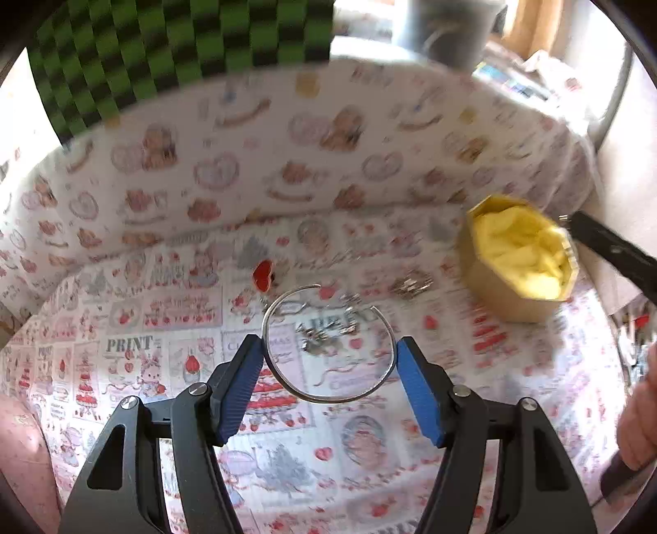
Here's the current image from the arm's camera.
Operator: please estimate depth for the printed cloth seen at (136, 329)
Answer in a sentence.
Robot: From where the picture was taken, the printed cloth seen at (136, 329) is about 15.7 cm away.
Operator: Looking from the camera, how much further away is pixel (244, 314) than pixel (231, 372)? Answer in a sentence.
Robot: The depth of pixel (244, 314) exceeds that of pixel (231, 372) by 9.0 cm.
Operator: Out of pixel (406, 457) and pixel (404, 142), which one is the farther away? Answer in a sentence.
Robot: Given pixel (406, 457) and pixel (404, 142), the farther one from the lens is pixel (404, 142).
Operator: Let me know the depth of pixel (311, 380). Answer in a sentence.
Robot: From where the picture was taken, pixel (311, 380) is about 15.5 cm away.
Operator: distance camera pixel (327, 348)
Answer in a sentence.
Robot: Pixel (327, 348) is at a depth of 16.7 cm.
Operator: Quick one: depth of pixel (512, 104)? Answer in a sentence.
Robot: In this image, the depth of pixel (512, 104) is roughly 13.8 cm.
